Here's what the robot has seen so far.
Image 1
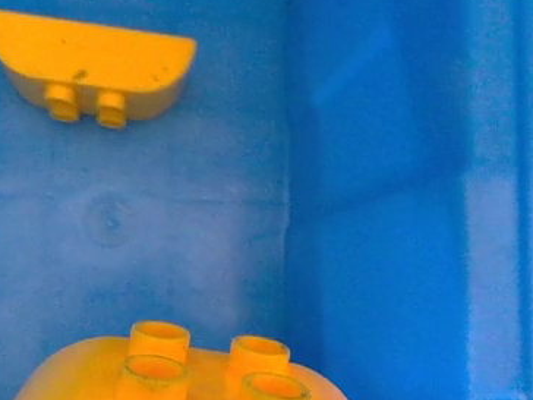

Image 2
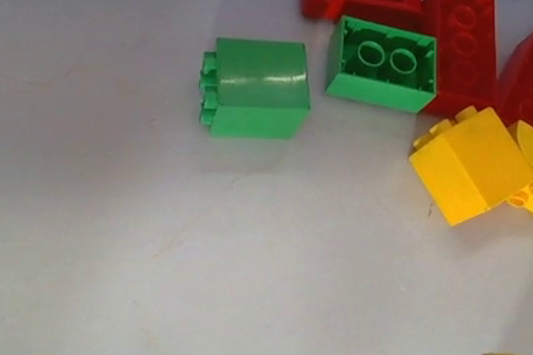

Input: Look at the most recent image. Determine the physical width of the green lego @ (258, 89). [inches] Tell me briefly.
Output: Roughly 1.8 inches.
